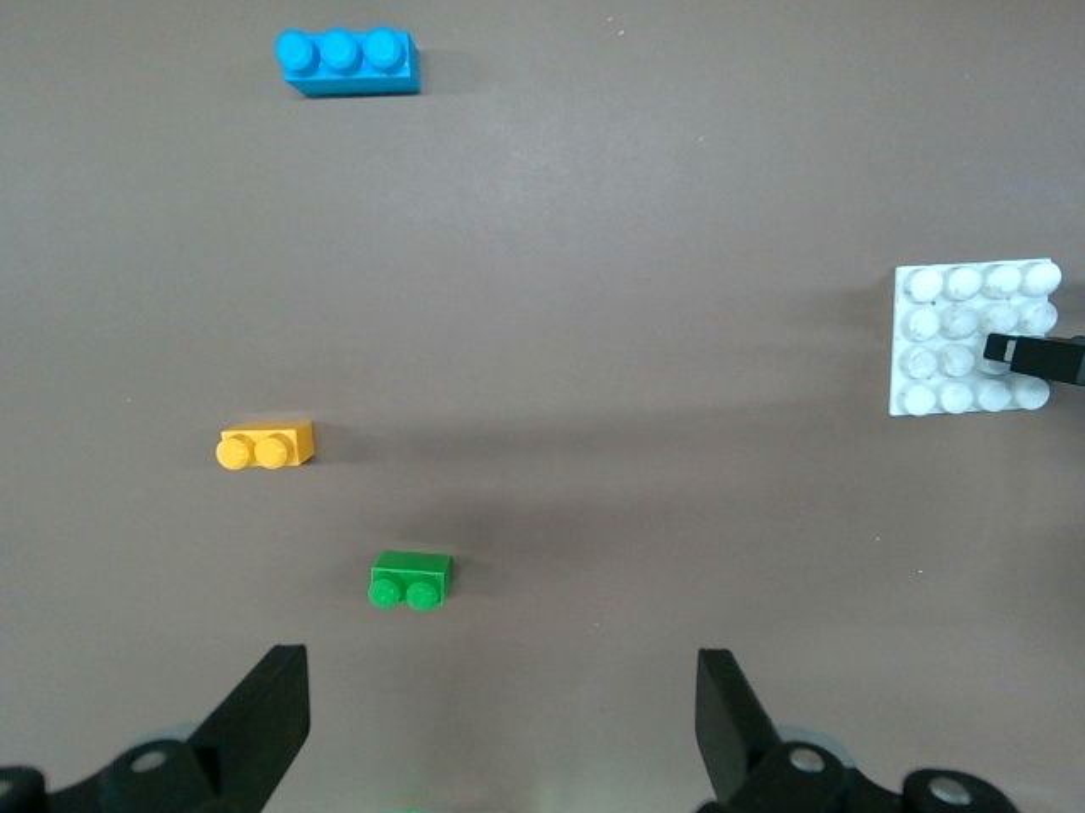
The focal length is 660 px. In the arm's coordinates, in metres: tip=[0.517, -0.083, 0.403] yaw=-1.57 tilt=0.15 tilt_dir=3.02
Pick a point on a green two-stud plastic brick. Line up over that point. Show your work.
Green two-stud plastic brick: pixel (416, 580)
Where the gripper would land: (544, 375)
Offset right in the image ≈ -0.111 m
Offset up in the image ≈ -0.167 m
Image right, in the arm's axes = (cos(yaw), sin(yaw)) = (cos(-1.57), sin(-1.57)) = (0.001, -1.000)
Image up, in the arm's axes = (-sin(yaw), cos(yaw)) = (1.000, 0.001)
Move = offset right × image right + offset up × image up = -0.111 × (0.001, -1.000) + (-0.167) × (1.000, 0.001) = (-0.167, 0.111) m
Goal = tip + move = (0.517, -0.083) + (-0.167, 0.111) = (0.350, 0.028) m
Length of the move = √((-0.167)² + 0.111²) = 0.201 m
Lined up before moving (within 0.02 m)? 0.201 ≥ 0.02, so no
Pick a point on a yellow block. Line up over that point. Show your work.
Yellow block: pixel (265, 444)
Where the gripper would land: (544, 375)
Offset right in the image ≈ -0.224 m
Offset up in the image ≈ -0.044 m
Image right, in the arm's axes = (cos(yaw), sin(yaw)) = (cos(-1.57), sin(-1.57)) = (0.001, -1.000)
Image up, in the arm's axes = (-sin(yaw), cos(yaw)) = (1.000, 0.001)
Move = offset right × image right + offset up × image up = -0.224 × (0.001, -1.000) + (-0.044) × (1.000, 0.001) = (-0.044, 0.224) m
Goal = tip + move = (0.517, -0.083) + (-0.044, 0.224) = (0.473, 0.141) m
Length of the move = √((-0.044)² + 0.224²) = 0.228 m
Lined up before moving (within 0.02 m)? 0.228 ≥ 0.02, so no
